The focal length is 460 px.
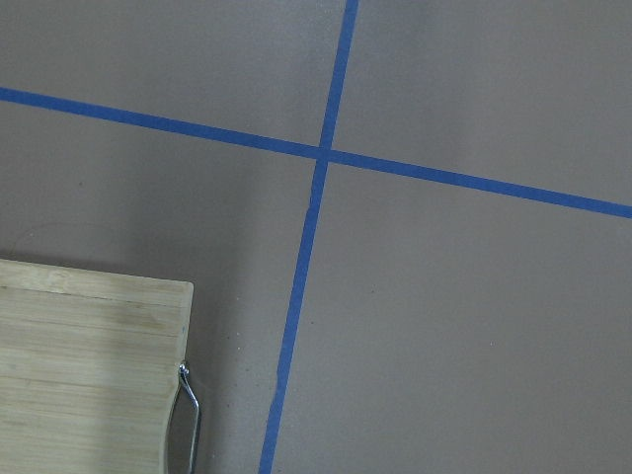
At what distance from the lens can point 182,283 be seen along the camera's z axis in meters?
0.356

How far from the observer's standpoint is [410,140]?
38.2 cm

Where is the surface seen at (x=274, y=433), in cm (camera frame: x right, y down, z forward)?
(-3.4, 16.2, 37.2)

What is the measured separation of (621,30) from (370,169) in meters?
0.252

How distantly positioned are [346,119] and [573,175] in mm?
200

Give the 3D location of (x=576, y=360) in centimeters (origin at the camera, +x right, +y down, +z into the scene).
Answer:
(22.1, 10.7, 38.7)

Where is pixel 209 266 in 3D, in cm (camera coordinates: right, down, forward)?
(-8.7, 2.5, 37.2)

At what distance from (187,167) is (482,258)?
25.7 centimetres

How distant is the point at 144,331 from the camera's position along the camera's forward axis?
35.2 cm

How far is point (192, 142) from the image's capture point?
37.2 cm

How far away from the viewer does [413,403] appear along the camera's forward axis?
379mm

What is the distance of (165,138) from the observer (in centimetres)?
37.1

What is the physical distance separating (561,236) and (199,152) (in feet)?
1.023

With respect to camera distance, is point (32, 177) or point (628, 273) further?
point (628, 273)

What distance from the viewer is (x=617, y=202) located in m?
0.391

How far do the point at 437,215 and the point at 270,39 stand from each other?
0.202m

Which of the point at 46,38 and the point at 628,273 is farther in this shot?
the point at 628,273

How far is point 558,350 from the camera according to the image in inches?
15.20

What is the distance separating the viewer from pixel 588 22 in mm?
391

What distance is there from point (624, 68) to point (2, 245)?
1.774 ft
